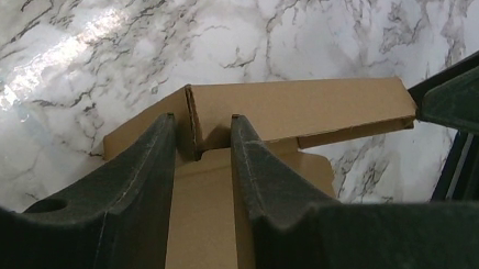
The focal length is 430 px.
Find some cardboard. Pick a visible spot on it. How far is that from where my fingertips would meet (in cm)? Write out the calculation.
Where the fingertips would meet: at (201, 125), depth ≈ 14.9 cm
Cardboard: at (294, 114), depth ≈ 17.0 cm
Ahead = object depth − fingertip depth = 17.0 − 14.9 = 2.1 cm
Right of the fingertips ≈ 3.6 cm
Down from the fingertips ≈ -0.2 cm
Total distance = √(ahead² + right² + down²) = √(2.1² + 3.6² + (-0.2)²) = 4.2 cm
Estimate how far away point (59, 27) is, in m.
0.212
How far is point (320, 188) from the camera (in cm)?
27.8
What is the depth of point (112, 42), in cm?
22.6
